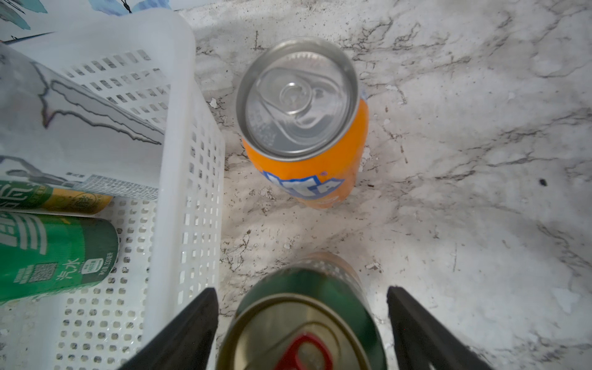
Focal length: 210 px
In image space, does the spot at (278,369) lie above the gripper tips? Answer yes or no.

no

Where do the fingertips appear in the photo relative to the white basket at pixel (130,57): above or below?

below

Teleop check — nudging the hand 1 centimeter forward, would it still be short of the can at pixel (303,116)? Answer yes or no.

yes

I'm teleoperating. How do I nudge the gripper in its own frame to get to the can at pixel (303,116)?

0.2 centimeters right, 7.3 centimeters up, 2.6 centimeters forward

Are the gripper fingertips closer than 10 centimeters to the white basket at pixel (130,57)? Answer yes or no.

no

